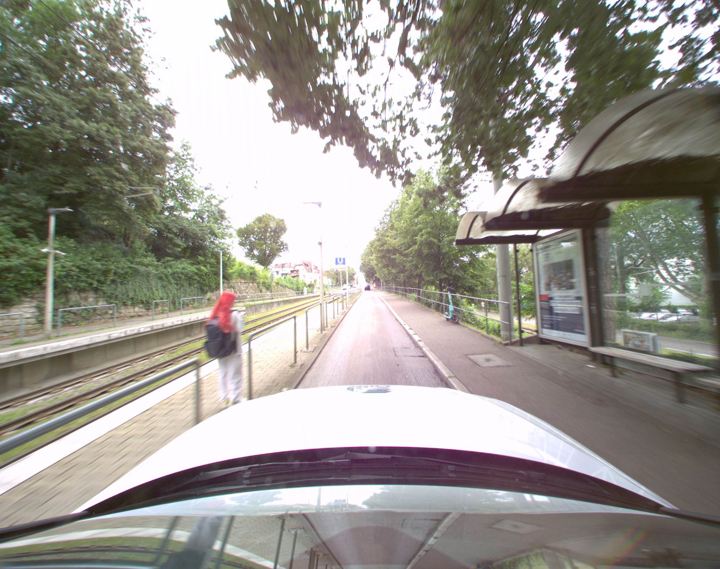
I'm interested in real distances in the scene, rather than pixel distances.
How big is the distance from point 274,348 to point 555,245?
638 centimetres

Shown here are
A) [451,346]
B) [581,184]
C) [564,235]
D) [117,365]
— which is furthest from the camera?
[117,365]

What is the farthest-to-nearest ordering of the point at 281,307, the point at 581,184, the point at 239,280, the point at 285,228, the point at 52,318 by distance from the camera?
the point at 285,228 > the point at 281,307 > the point at 239,280 > the point at 52,318 > the point at 581,184

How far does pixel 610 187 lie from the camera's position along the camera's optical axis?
2.87 meters

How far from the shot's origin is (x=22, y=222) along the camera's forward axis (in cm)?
1085

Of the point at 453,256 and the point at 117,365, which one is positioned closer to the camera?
the point at 117,365

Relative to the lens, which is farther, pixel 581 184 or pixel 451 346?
pixel 451 346

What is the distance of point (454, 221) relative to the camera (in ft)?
41.3

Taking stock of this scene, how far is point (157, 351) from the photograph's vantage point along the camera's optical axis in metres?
10.5

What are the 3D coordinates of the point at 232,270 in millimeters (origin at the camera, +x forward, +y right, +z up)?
(26000, -12793, 1185)

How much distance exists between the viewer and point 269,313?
24208mm

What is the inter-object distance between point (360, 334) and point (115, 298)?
1344 cm

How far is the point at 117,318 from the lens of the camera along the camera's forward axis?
1355cm

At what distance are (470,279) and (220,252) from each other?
20.5 m

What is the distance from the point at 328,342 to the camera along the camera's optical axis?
7032mm

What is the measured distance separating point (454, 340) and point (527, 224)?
11.1ft

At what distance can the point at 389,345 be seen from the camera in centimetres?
680

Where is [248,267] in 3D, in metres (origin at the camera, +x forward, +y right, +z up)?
(29.75, -12.91, 1.72)

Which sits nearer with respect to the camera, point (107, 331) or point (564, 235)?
point (564, 235)

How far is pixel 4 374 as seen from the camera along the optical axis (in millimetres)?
7134

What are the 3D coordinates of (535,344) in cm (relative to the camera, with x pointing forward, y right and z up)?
(582, 368, -132)

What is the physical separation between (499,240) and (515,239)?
0.36 m

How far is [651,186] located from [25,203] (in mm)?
18507
